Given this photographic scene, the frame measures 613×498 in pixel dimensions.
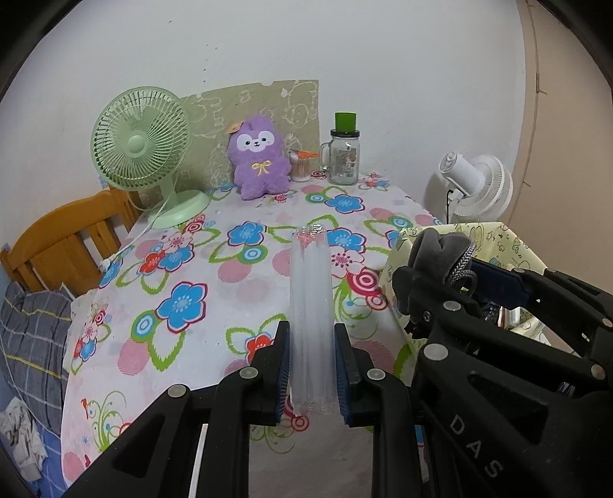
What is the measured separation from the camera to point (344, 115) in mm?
467

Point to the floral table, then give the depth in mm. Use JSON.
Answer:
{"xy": [184, 268], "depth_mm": 357}

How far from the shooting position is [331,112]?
57.0cm

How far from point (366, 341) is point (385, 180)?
51.4cm

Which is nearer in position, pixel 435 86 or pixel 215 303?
pixel 215 303

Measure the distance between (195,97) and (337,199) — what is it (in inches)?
18.49

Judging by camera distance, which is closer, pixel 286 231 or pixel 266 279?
pixel 266 279

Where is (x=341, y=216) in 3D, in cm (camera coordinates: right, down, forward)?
(6.4, -10.2, 45.6)

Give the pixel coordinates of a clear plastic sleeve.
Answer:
(309, 307)

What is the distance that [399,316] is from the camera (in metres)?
0.254

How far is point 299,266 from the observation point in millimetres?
127

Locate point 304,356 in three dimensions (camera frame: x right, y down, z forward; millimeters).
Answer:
(-2, 42, 106)

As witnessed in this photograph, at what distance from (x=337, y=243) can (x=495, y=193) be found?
1.988 feet

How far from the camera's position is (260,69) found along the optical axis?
44.1 cm

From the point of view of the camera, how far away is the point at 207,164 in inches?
22.60

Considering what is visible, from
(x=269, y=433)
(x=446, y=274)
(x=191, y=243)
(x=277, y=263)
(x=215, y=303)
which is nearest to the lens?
(x=446, y=274)

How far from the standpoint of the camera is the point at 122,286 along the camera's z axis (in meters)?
0.324

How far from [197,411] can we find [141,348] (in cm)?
26.2

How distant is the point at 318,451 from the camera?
0.164 m
